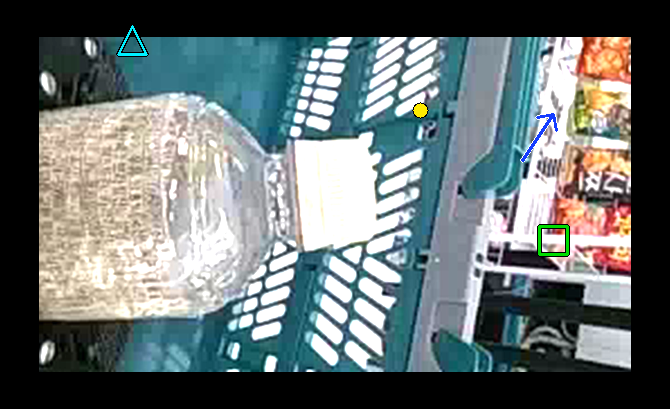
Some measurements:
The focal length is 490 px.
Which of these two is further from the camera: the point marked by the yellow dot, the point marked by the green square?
The point marked by the green square.
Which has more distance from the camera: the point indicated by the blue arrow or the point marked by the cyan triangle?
The point indicated by the blue arrow.
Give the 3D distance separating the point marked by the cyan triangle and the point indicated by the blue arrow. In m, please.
1.19 m.
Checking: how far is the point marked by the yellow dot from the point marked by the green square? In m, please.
0.84 m.
